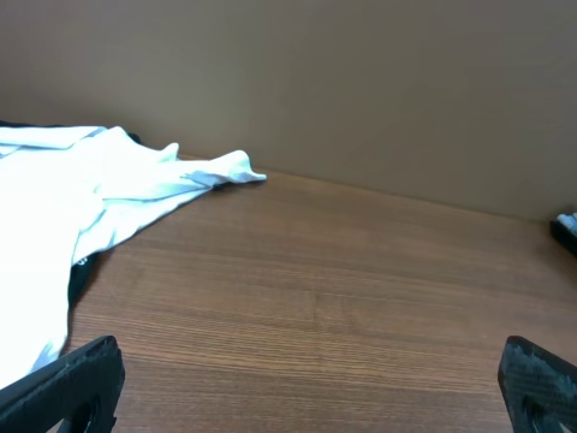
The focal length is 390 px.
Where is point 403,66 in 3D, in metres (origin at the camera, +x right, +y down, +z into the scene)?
(0.161, -0.209, 0.535)

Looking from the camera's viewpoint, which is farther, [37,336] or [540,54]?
[540,54]

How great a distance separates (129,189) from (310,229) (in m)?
0.217

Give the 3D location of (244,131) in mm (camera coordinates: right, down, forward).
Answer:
(-64, -126, 588)

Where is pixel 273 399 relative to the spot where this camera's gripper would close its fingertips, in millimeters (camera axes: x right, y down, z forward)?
(-16, 98, 185)

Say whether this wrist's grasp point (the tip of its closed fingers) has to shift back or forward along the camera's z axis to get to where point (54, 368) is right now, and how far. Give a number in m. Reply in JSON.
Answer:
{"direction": "back", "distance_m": 0.018}

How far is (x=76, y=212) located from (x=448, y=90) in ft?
1.645

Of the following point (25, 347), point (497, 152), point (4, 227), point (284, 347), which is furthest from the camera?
point (497, 152)

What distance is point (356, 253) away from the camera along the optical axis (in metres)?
0.469

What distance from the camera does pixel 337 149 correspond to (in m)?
0.606

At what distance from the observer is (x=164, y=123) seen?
0.579 m

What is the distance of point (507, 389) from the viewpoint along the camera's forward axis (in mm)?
89

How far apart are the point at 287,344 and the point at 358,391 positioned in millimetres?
68

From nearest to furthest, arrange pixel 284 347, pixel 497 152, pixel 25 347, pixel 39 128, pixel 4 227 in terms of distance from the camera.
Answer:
pixel 25 347
pixel 284 347
pixel 4 227
pixel 39 128
pixel 497 152

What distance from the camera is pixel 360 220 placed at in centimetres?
54.2

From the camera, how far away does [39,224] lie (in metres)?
0.367

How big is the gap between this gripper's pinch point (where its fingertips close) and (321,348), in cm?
24.9

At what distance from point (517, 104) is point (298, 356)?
1.658 feet

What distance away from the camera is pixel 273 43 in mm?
519

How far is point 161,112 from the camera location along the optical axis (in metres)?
0.570

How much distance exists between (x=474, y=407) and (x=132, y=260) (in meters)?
0.327

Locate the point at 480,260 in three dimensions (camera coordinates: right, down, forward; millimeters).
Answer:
(266, 61, 522)

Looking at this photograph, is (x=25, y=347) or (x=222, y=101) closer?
(x=25, y=347)

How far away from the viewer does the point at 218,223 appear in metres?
0.463

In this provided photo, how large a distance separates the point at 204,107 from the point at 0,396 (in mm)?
537

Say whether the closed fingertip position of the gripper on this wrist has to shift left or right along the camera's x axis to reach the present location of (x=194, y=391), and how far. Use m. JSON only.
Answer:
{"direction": "left", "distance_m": 0.071}

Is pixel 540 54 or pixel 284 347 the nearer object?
pixel 284 347
